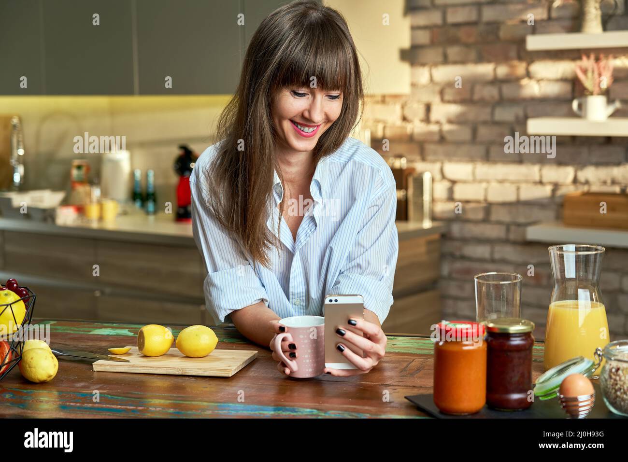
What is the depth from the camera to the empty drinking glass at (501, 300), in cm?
119.5
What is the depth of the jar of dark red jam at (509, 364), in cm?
108.3
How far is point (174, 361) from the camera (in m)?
1.33
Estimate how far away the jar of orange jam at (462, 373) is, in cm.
107.2
